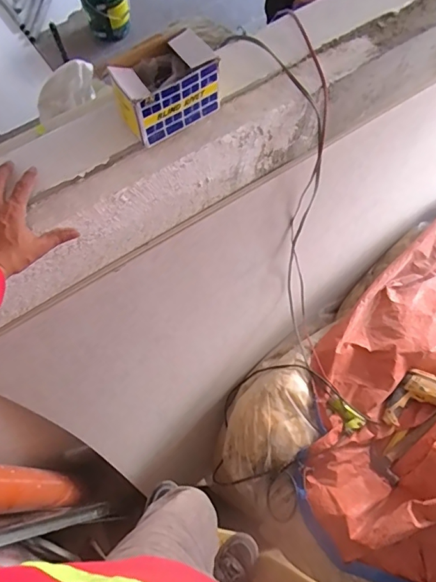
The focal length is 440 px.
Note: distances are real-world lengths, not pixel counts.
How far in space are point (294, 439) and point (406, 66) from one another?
99.1 cm

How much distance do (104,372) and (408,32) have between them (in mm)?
924

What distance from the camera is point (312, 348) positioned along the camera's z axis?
138.4 centimetres

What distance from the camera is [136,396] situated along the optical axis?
48.67 inches

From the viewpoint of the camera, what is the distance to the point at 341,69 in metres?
0.722

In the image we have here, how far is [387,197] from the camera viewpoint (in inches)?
50.21

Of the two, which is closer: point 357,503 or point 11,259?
point 11,259

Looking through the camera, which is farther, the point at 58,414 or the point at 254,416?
the point at 254,416

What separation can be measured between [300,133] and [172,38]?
284mm

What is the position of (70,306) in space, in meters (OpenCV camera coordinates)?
(-0.261, 0.028, 0.776)

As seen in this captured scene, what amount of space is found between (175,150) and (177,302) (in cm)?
44.3

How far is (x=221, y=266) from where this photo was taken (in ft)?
3.352

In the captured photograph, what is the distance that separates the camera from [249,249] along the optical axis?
1030 millimetres

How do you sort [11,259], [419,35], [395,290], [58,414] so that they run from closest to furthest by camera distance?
[11,259] < [419,35] < [58,414] < [395,290]

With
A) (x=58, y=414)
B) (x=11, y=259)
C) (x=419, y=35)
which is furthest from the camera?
(x=58, y=414)

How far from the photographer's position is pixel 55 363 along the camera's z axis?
0.889m

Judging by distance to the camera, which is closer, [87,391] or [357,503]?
[87,391]

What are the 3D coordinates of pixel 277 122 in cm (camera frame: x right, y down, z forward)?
(9.8, -27.8, 72.4)

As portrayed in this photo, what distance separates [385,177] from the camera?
1148 millimetres

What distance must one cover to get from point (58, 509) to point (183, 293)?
843mm

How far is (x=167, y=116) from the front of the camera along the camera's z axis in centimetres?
62.0

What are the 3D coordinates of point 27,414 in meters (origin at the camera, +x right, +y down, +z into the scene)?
(-0.458, 0.295, 1.051)

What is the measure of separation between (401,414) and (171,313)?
78.2 centimetres
